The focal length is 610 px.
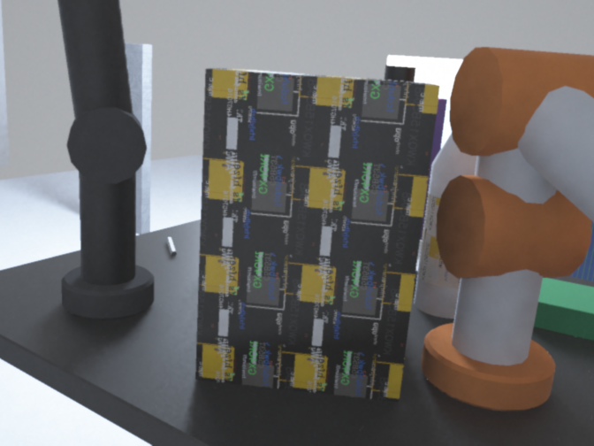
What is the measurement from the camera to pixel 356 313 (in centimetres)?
54.8

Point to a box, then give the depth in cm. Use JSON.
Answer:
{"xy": [310, 229], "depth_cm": 53.2}

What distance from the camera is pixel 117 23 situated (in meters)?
0.638

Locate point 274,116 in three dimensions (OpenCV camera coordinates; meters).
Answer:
(-0.019, -0.089, 0.509)

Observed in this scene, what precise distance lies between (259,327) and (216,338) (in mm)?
43

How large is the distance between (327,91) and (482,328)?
0.876 feet

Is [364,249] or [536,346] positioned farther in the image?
[536,346]

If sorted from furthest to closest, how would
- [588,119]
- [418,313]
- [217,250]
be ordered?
[418,313]
[217,250]
[588,119]

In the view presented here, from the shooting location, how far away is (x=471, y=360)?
585 millimetres

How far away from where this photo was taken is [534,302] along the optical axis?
57.5cm

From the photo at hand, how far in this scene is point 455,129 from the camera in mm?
580

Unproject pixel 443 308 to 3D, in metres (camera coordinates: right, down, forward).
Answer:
(0.183, 0.107, 0.767)

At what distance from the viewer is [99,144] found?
25.19 inches

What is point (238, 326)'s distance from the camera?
56.0 centimetres

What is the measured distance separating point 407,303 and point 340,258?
0.072 m

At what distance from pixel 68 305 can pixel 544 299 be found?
575 mm

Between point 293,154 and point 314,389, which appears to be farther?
point 314,389

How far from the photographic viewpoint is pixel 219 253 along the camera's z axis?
1.783ft
